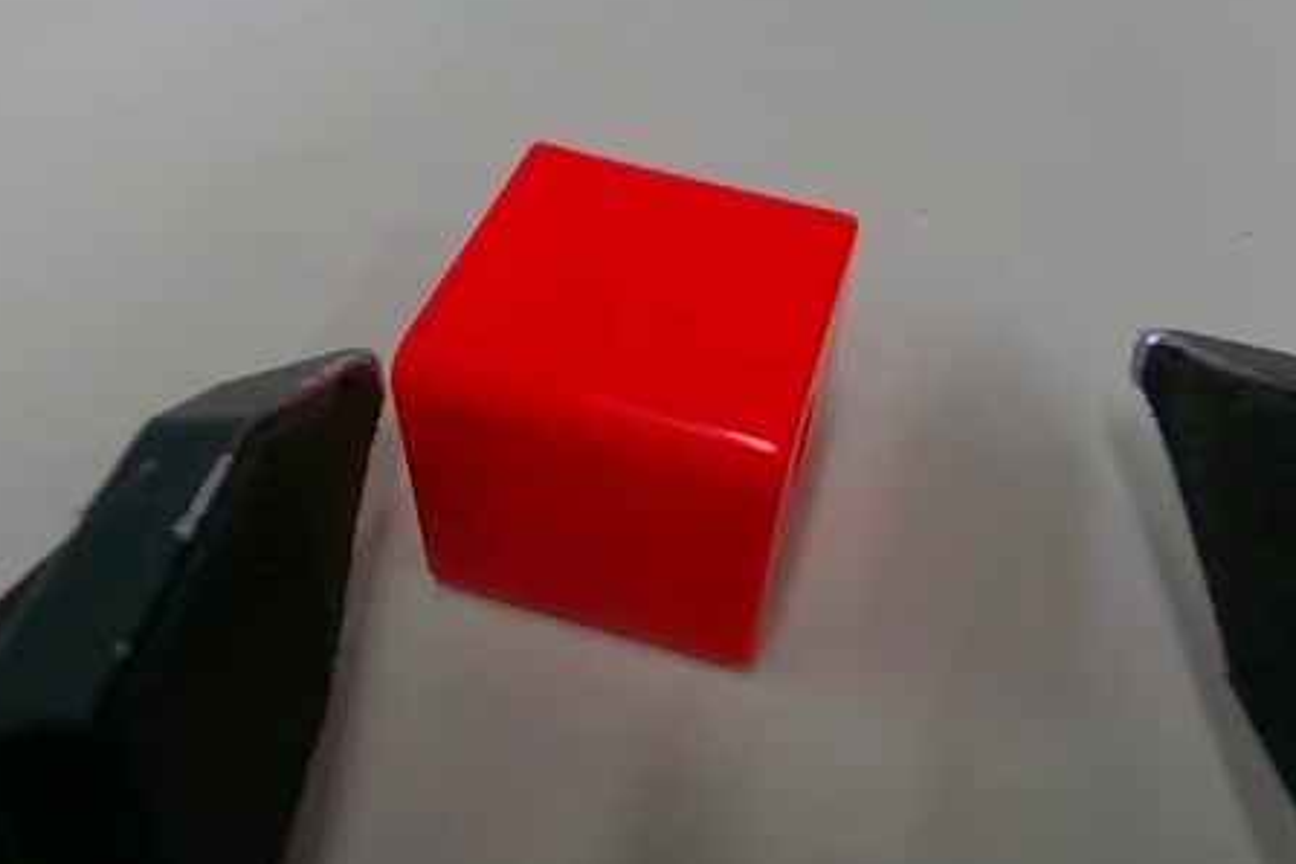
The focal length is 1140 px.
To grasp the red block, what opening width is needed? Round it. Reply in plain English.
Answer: 3 centimeters, roughly.
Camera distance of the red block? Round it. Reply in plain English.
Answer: The camera is 8 centimeters from the red block.
